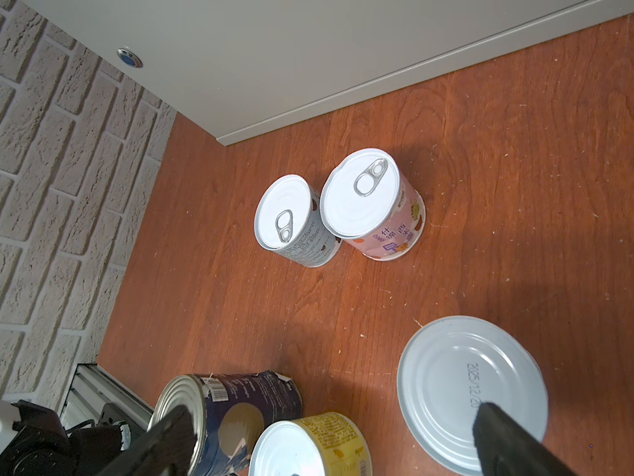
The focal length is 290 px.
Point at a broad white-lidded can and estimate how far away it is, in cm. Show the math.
Position in the image: (371, 203)
Edge pixels: (335, 168), (412, 245)
Span in pixels = √((412 - 335)² + (245 - 168)²) = 109 px
Actual span ≈ 9.3 cm
Depth = focal length · actual span / span in pixels = 290 · 9.3 / 109 = 24.7 cm
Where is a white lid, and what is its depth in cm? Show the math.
Position in the image: (464, 360)
Edge pixels: (409, 429), (529, 354)
Span in pixels = √((529 - 409)² + (429 - 354)²) = 142 px
Actual span ≈ 7.5 cm
Depth = focal length · actual span / span in pixels = 290 · 7.5 / 142 = 15.3 cm
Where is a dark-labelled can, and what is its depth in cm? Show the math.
Position in the image: (233, 403)
Edge pixels: (201, 376), (252, 452)
Span in pixels = √((252 - 201)² + (452 - 376)²) = 92 px
Actual span ≈ 7.0 cm
Depth = focal length · actual span / span in pixels = 290 · 7.0 / 92 = 22.1 cm
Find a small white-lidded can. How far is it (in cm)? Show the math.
Position in the image: (290, 232)
Edge pixels: (272, 184), (312, 266)
Span in pixels = √((312 - 272)² + (266 - 184)²) = 91 px
Actual span ≈ 9.1 cm
Depth = focal length · actual span / span in pixels = 290 · 9.1 / 91 = 29.0 cm
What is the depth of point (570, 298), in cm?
19.1
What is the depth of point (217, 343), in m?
0.39
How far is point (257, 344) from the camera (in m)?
0.34
